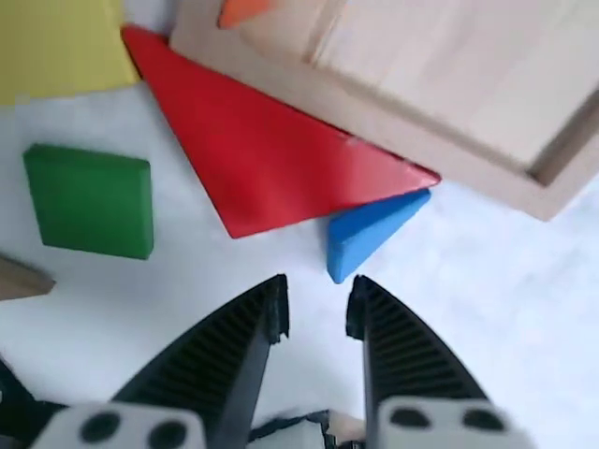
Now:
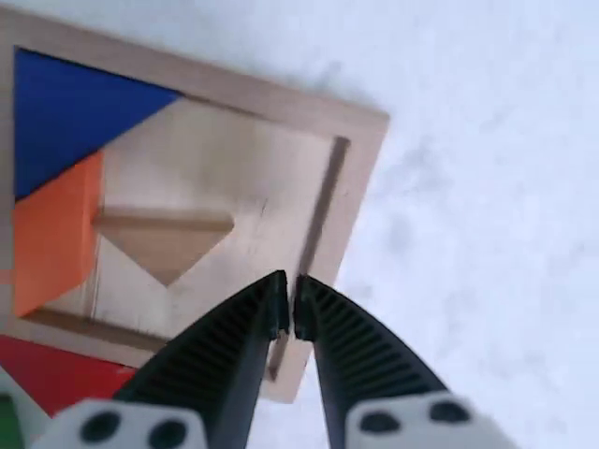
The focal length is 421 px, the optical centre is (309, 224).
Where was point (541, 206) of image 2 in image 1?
out of view
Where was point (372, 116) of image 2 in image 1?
out of view
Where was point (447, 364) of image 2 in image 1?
out of view
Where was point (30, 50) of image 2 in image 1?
out of view
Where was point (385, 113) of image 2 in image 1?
out of view
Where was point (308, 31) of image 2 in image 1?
out of view
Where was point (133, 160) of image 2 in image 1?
out of view
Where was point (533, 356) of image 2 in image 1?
out of view
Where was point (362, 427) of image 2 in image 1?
on the gripper
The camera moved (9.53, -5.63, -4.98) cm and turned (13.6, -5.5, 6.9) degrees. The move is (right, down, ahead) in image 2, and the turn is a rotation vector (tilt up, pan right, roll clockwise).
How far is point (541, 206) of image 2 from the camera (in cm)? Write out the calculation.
Same point in image 1: out of view, so can't triangulate
Estimated depth ≈ 14.3 cm
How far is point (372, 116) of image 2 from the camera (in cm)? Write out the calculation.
Same point in image 1: out of view, so can't triangulate
Estimated depth ≈ 12.9 cm
